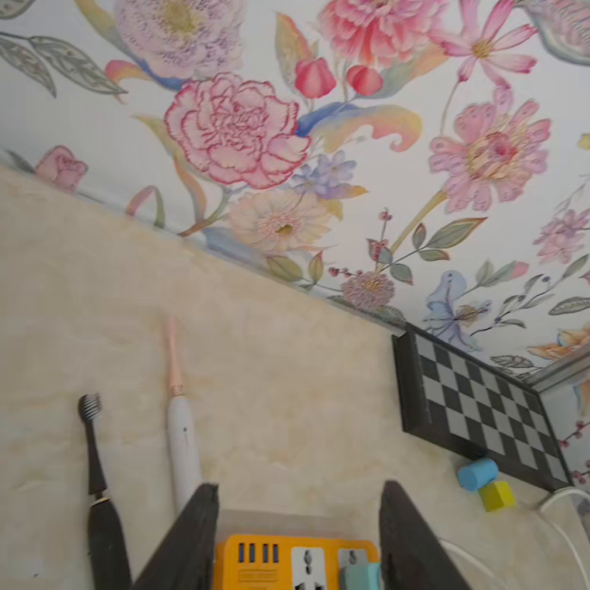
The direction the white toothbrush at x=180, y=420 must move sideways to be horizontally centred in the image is right.
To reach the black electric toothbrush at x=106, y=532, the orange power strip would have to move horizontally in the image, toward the left.
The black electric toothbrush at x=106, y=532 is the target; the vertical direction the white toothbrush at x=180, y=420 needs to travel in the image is down.
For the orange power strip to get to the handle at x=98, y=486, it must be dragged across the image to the left.
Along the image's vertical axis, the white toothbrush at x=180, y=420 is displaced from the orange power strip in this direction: up.
